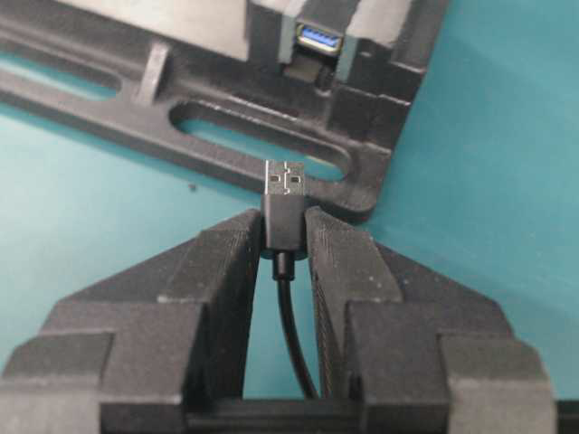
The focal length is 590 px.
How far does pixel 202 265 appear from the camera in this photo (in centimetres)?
10.6

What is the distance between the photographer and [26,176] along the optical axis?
22.7cm

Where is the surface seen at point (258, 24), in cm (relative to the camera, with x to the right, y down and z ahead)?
(-1.0, -7.4, 21.7)

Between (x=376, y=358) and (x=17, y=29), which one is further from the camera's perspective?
(x=17, y=29)

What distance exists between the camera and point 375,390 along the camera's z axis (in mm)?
71

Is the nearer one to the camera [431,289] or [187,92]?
[431,289]

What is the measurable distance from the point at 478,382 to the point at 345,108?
0.176m

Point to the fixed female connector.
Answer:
(319, 38)

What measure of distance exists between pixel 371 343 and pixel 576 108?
25.7 centimetres

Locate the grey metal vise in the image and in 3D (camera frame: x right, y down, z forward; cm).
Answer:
(225, 136), at (-2.6, -3.8, 25.2)

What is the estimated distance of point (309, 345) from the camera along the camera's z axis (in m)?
0.197

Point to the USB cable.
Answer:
(283, 208)

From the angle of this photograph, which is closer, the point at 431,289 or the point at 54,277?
the point at 431,289

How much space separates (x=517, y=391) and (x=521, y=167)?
0.682 feet

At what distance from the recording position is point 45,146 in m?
0.238

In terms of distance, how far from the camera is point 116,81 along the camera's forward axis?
0.259 meters

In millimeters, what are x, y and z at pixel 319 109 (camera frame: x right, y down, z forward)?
(14, -48, 243)

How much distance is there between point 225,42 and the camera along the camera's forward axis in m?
0.240

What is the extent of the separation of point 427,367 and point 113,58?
225mm

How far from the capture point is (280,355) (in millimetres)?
193
